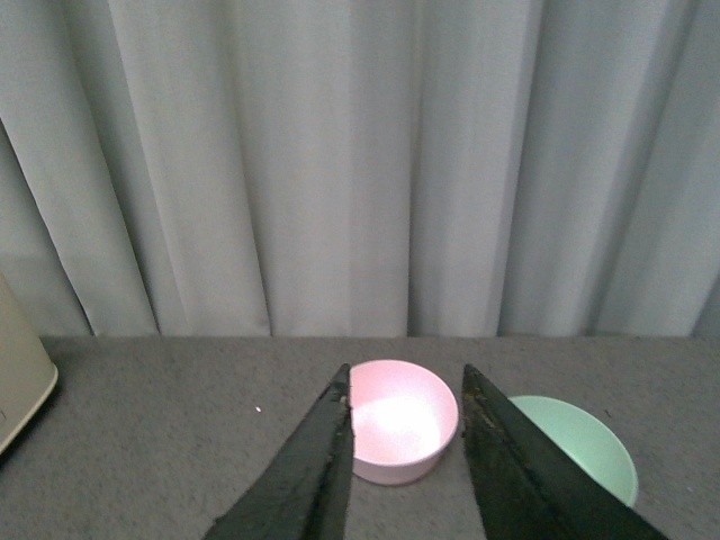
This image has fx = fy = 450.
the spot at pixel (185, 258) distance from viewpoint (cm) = 49.1
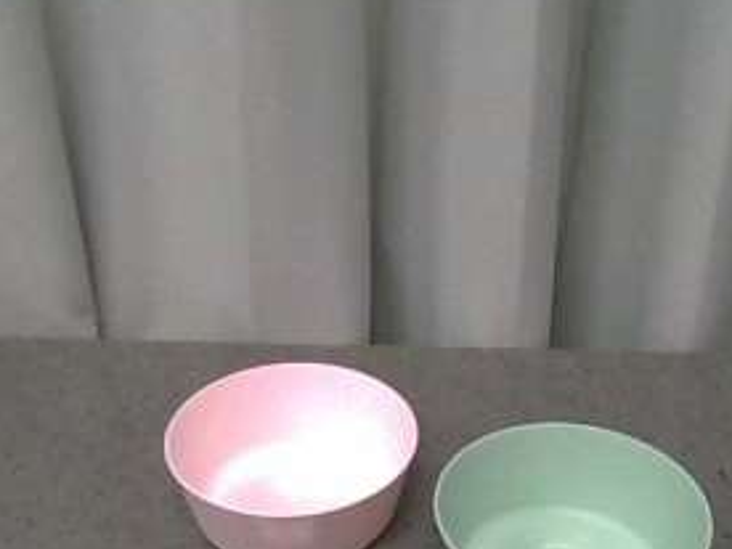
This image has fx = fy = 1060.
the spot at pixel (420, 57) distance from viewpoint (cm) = 59.9
